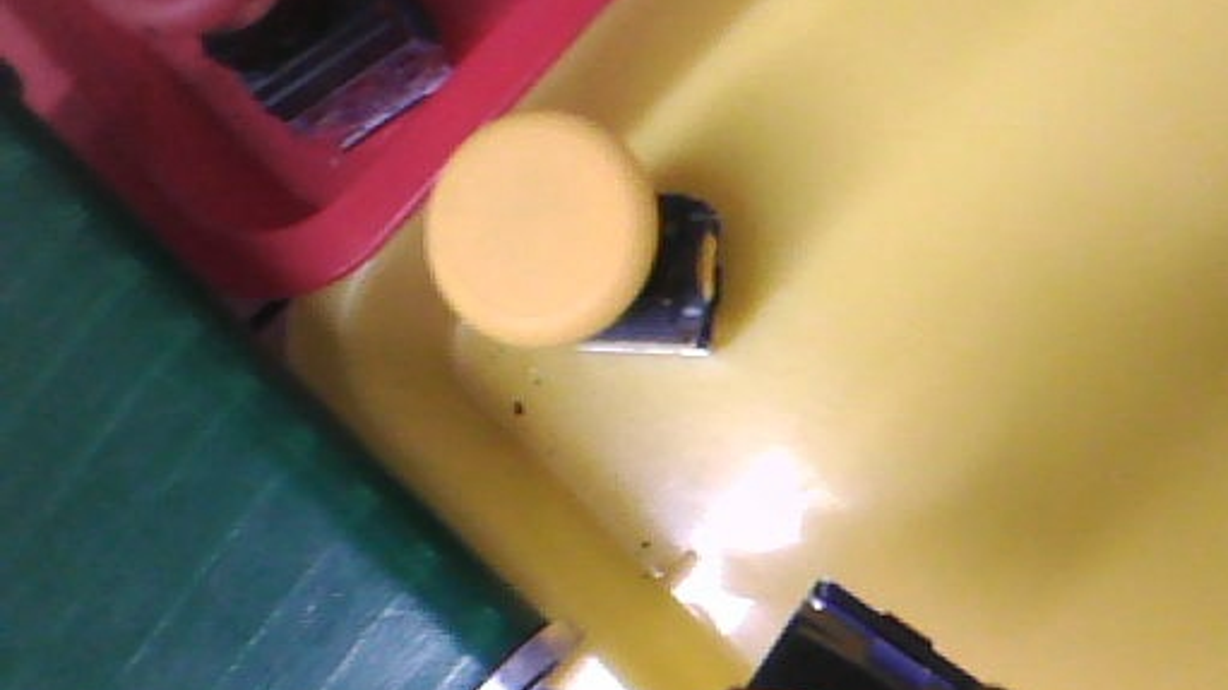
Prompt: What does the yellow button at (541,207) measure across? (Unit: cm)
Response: 3.8 cm

